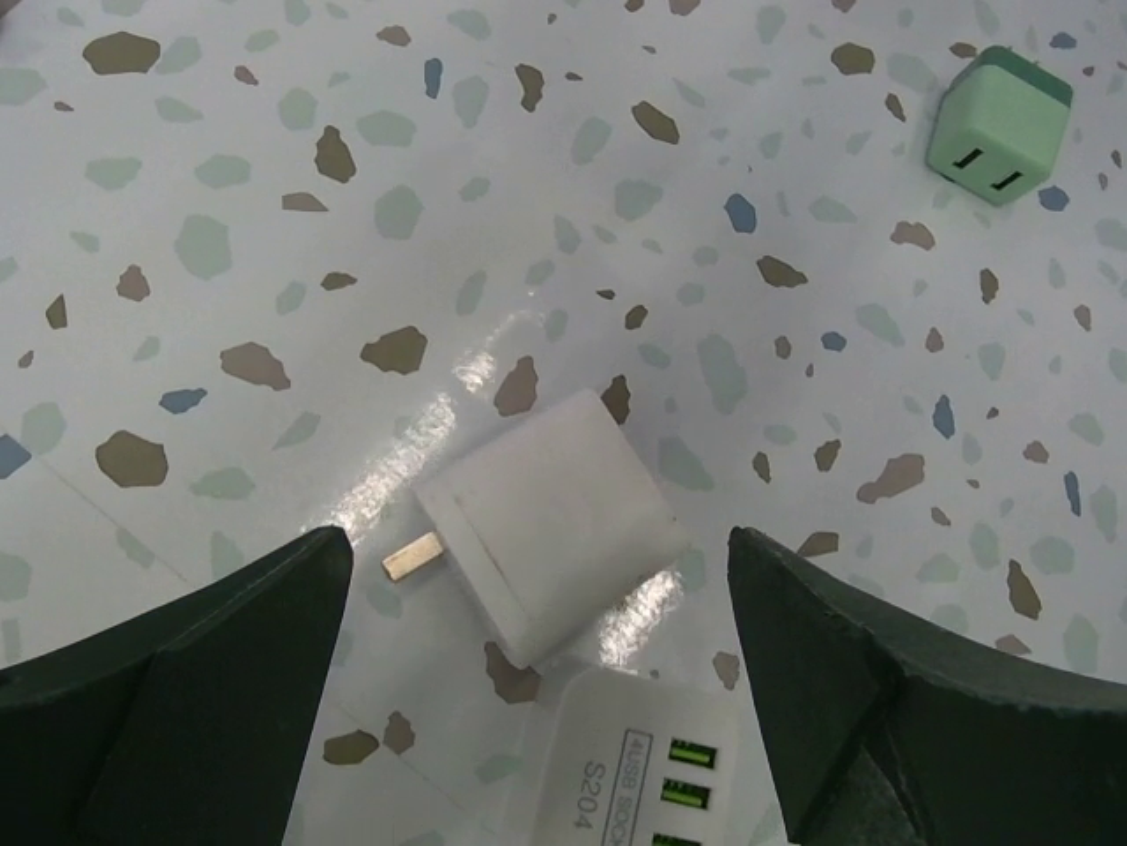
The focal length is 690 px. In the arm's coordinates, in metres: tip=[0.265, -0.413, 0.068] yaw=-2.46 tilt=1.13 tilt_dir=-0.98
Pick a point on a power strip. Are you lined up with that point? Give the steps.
Power strip: pixel (627, 748)
Where the gripper would land if it went straight down: (522, 553)
Error right in the picture ≈ 0.034 m
Error up in the picture ≈ -0.051 m
Picture right, in the arm's axes = (cos(yaw), sin(yaw)) = (cos(-2.46), sin(-2.46)) = (-0.777, -0.630)
Picture up, in the arm's axes = (-sin(yaw), cos(yaw)) = (0.630, -0.777)
Move = error right × picture right + error up × picture up = 0.034 × (-0.777, -0.630) + (-0.051) × (0.630, -0.777) = (-0.059, 0.018) m
Goal = tip + move = (0.265, -0.413) + (-0.059, 0.018) = (0.206, -0.395) m
Distance to move = √((-0.059)² + 0.018²) = 0.062 m
Lined up (within 0.02 m)? 0.062 ≥ 0.02, so no
